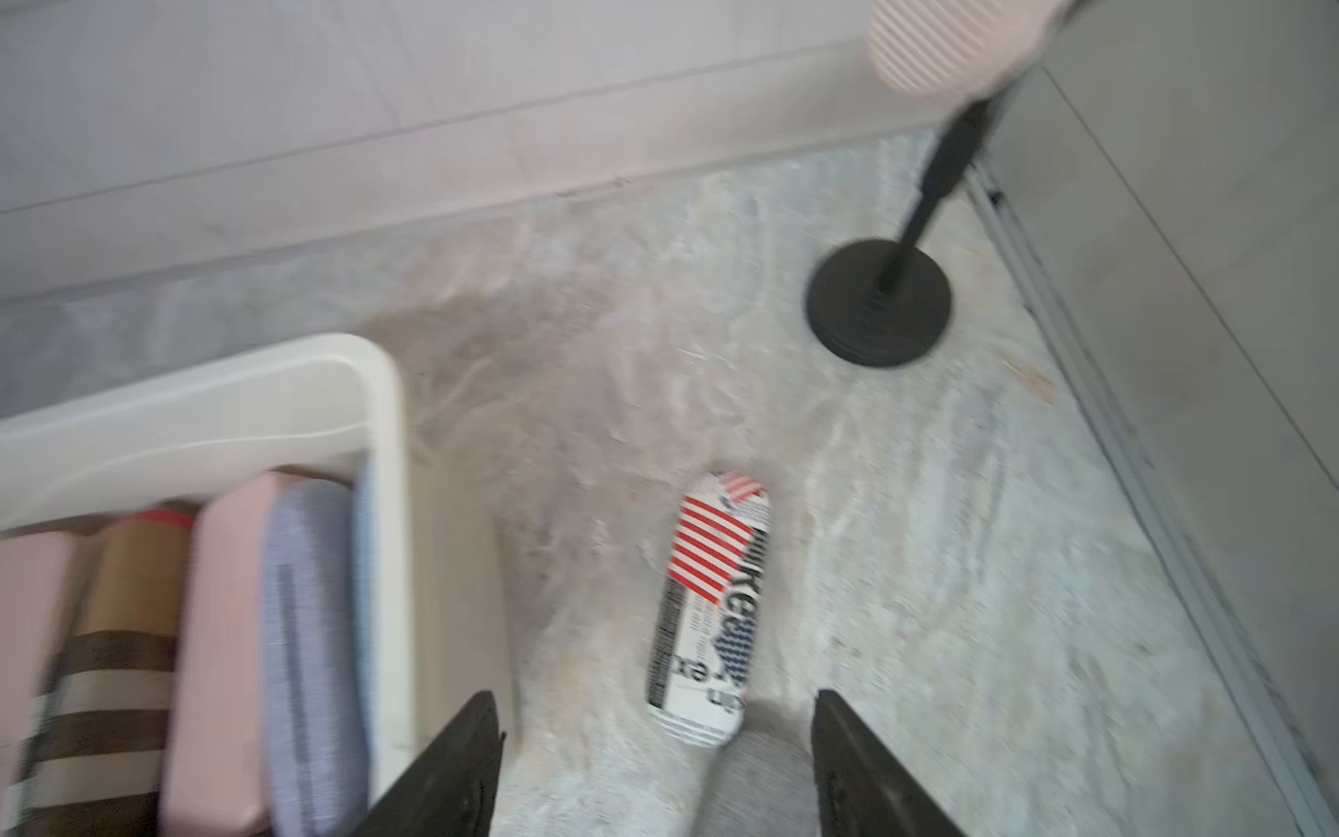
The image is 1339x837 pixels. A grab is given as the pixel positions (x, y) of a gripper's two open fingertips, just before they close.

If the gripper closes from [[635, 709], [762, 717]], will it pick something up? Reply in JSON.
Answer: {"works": false, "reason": "off_balance"}

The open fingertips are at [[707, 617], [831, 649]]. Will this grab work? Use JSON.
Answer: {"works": false, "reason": "finger_hits_object"}

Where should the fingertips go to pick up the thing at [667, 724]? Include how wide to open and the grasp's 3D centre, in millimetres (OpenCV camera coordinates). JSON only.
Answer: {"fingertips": [[653, 582], [770, 610]], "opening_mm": 81, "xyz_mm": [42, 97, 321]}

